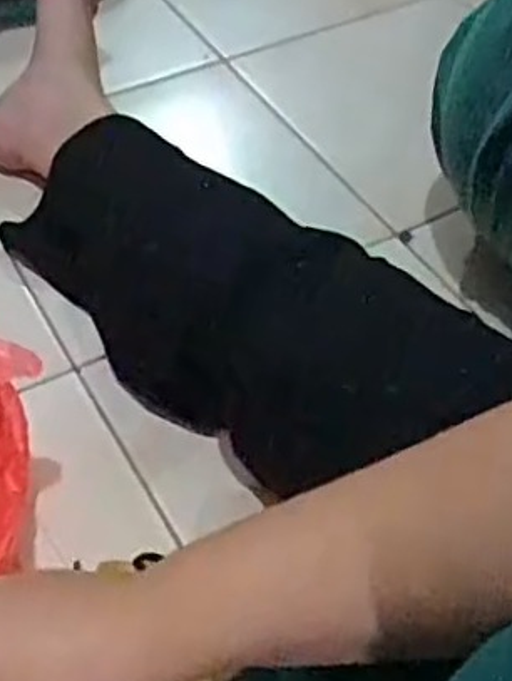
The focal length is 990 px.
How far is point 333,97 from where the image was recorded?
3.483 feet

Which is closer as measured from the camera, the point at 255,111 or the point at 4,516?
the point at 4,516

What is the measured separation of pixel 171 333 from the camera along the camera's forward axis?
72.9 cm

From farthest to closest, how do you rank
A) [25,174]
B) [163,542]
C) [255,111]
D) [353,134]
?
[353,134]
[255,111]
[25,174]
[163,542]

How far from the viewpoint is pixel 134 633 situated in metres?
0.433

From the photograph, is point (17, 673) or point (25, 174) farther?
point (25, 174)

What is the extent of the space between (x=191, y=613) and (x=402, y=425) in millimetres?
254

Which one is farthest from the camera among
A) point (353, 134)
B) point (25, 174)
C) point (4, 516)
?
point (353, 134)

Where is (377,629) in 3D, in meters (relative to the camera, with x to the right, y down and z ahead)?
(0.049, 0.117, 0.417)

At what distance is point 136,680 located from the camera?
0.430 m

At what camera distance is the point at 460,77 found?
2.260 feet

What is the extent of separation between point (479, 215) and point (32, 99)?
1.311 ft

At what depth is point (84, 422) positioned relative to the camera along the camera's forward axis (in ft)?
2.323

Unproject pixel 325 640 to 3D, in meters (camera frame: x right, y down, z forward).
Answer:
(0.028, 0.123, 0.423)

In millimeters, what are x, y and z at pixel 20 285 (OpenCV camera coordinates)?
(-190, -45, 795)

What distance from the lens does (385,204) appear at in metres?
1.115

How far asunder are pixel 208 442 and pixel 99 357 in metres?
0.110

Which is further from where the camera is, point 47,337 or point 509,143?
point 47,337

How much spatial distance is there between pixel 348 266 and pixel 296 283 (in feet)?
0.134

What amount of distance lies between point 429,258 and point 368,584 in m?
0.462

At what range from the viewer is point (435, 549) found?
0.404 metres

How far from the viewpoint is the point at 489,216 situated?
2.385ft
